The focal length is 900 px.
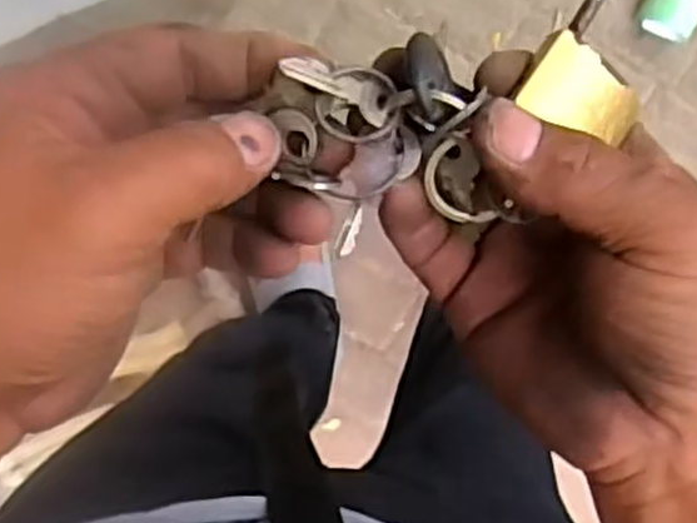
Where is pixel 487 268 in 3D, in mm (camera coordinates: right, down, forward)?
(45, 2, 298)

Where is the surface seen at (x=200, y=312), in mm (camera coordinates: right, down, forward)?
(-200, 68, 1207)

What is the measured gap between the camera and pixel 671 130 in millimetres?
1184

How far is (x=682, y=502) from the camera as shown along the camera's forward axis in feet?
0.85

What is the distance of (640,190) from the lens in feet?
0.80

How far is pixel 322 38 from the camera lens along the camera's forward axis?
121.3 centimetres

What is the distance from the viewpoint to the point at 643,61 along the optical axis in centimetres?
119.0

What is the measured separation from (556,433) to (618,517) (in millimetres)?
31

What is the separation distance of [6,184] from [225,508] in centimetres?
24.9

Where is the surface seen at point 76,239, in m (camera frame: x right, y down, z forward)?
(-0.065, -0.005, 0.212)

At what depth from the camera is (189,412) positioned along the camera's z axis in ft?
1.98

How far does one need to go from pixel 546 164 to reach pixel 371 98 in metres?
0.05

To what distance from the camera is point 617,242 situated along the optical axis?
0.810 ft

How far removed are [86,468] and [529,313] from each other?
1.236ft

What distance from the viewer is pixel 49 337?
0.697 feet

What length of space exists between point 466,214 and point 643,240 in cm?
5.7

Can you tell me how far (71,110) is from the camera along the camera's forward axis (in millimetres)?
232
